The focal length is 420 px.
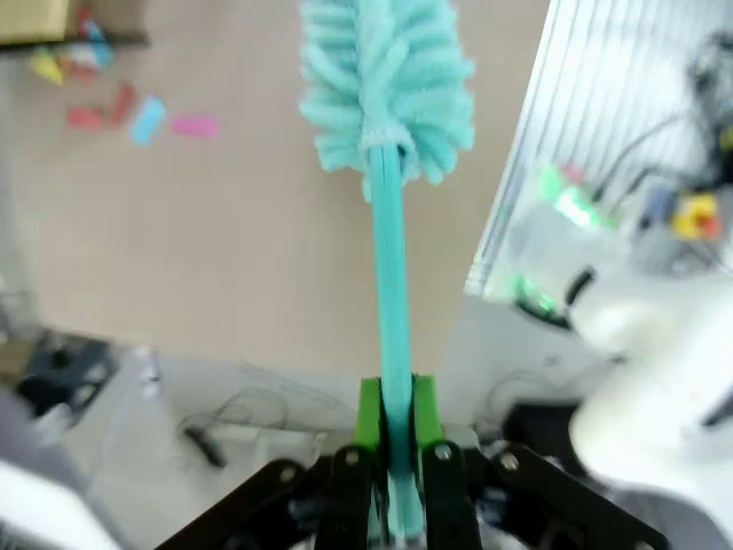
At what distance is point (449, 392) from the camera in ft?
5.904

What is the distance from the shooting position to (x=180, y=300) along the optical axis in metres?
0.487

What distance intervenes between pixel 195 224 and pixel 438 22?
38.7 centimetres

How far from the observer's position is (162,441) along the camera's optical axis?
197.4cm

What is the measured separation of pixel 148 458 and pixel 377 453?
2.568 m

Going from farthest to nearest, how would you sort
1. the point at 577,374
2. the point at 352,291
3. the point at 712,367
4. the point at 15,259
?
1. the point at 577,374
2. the point at 15,259
3. the point at 352,291
4. the point at 712,367

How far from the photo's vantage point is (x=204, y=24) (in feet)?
1.076

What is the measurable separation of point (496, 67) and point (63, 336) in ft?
6.538

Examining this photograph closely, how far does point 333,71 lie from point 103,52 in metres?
0.376

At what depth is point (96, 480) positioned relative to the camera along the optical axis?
3.599 ft

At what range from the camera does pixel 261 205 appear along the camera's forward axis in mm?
432

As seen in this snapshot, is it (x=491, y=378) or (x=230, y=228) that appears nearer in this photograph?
(x=230, y=228)

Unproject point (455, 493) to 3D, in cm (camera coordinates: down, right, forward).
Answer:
(4.9, 1.9, 8.6)

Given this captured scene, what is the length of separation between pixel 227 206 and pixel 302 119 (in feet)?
0.413

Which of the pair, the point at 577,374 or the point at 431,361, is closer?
the point at 431,361

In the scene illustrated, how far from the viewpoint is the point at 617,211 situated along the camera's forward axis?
0.551m

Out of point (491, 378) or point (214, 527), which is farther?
point (491, 378)

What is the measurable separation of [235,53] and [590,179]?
0.526 metres

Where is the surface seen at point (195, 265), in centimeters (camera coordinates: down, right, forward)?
(-2.0, -20.8, 46.2)

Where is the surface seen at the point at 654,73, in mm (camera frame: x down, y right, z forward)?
(-332, 450, 492)

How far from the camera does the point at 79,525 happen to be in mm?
888

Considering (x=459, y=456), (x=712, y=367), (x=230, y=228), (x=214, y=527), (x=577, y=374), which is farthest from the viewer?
(x=577, y=374)

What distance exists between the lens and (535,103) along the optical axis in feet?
1.709
